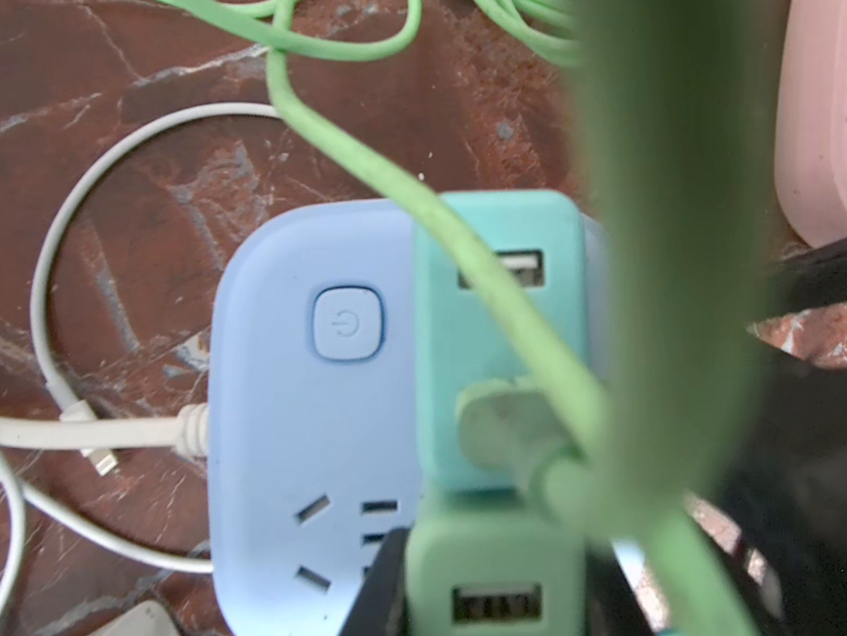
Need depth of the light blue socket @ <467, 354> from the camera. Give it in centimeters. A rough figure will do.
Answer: About 8cm
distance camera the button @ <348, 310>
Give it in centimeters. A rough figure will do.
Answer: About 12cm
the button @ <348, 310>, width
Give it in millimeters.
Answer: About 15mm
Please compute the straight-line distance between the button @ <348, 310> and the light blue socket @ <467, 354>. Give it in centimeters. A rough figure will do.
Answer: About 5cm
